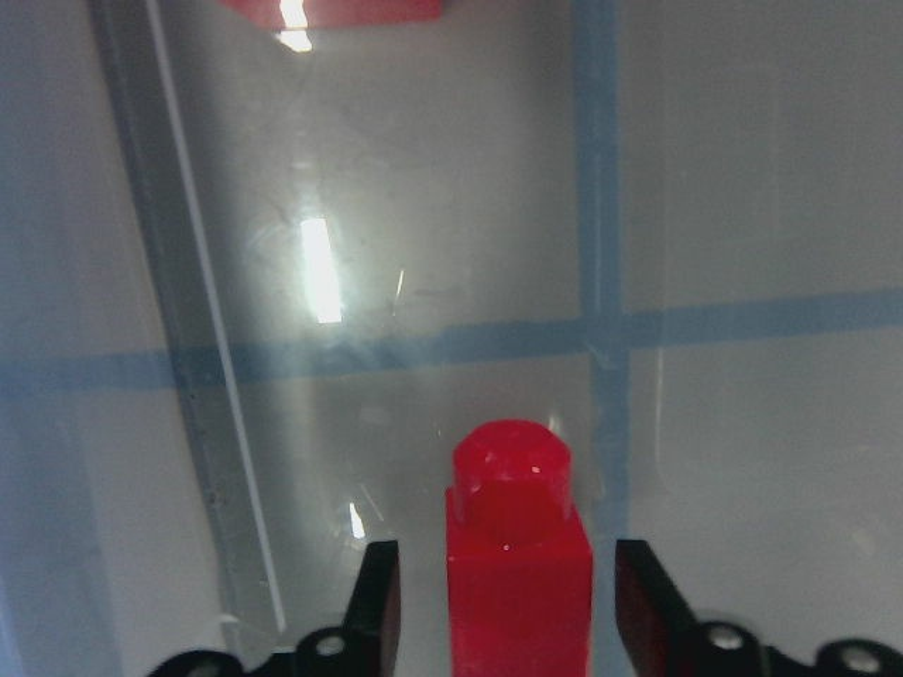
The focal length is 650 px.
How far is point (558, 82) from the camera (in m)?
0.145
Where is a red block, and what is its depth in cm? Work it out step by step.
Location: (518, 557)
Edge pixels: (447, 548), (590, 548)
Span in the image = 590 - 447 = 143 px
Actual span ~ 3.0 cm
Distance = focal length * actual span / span in the image = 650 * 3.0 / 143 = 13.6 cm
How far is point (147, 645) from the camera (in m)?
0.179
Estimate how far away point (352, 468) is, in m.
0.169
